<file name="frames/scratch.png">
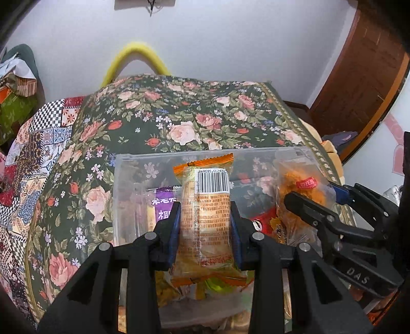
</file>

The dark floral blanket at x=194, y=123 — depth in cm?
That's 28.8 cm.
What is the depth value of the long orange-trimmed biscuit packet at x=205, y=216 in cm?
Roughly 9.8 cm.
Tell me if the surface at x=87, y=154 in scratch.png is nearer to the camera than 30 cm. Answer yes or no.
yes
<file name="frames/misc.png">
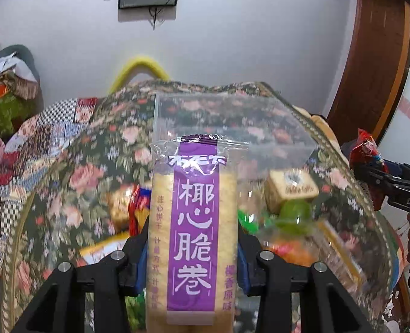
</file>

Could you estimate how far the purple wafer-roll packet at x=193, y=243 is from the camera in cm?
The purple wafer-roll packet at x=193, y=243 sits about 8.0 cm away.
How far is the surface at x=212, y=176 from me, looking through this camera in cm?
I'd say 9.5 cm.
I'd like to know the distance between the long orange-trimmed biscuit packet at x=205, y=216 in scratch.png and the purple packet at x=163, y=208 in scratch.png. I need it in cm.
8.2 cm
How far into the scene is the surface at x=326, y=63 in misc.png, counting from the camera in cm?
The camera is 149.5 cm from the surface at x=326, y=63 in misc.png.
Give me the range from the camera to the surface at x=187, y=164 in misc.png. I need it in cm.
Maybe 9.7 cm.
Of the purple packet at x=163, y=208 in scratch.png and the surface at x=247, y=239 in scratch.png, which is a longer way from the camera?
That's the purple packet at x=163, y=208 in scratch.png.
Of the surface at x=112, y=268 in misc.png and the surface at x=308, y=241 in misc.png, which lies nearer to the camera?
Closer: the surface at x=112, y=268 in misc.png
